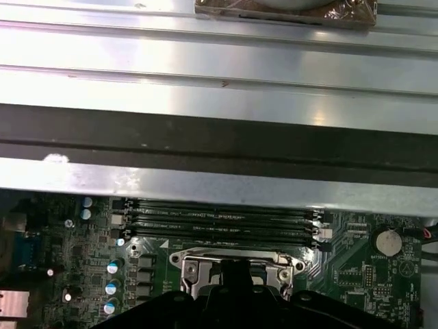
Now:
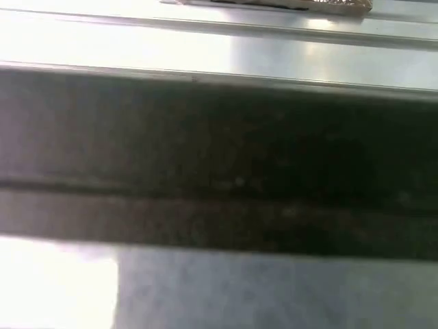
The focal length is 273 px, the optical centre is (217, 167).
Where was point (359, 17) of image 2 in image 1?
[365, 31]
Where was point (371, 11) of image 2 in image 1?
[376, 26]
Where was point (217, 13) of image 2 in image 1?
[244, 27]
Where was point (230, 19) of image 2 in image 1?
[255, 32]
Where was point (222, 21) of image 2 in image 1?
[248, 34]
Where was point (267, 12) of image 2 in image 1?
[286, 26]
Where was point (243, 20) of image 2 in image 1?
[266, 34]
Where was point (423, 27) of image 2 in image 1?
[420, 39]
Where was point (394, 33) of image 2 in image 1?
[395, 45]
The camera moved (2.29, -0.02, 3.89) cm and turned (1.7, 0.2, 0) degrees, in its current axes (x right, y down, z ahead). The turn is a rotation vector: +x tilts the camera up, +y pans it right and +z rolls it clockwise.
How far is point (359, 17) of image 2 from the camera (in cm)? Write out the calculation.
Match in image 1: (365, 31)
Lens distortion: small
Corrected for the turn = (365, 31) rotated by (-1.7, -0.2, 0) degrees = (362, 41)
Disparity in y = 41 - 17 = 24 px
Pixels from centre = 41 - 167 = -126 px
Depth = (focal length * move down - pixels from centre * move ahead) / disparity = (273 * (-0.02) - (-126) * 3.89) / 24 = (-5.46 - (-490.14)) / 24 = 484.68 / 24 = 20.2 cm
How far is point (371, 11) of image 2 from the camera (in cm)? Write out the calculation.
Match in image 1: (376, 26)
Lens distortion: small
Corrected for the turn = (376, 26) rotated by (-1.7, -0.2, 0) degrees = (372, 36)
Disparity in y = 36 - 11 = 25 px
Pixels from centre = 36 - 167 = -131 px
Depth = (focal length * move down - pixels from centre * move ahead) / disparity = (273 * (-0.02) - (-131) * 3.89) / 25 = (-5.46 - (-509.59)) / 25 = 504.13 / 25 = 20.2 cm
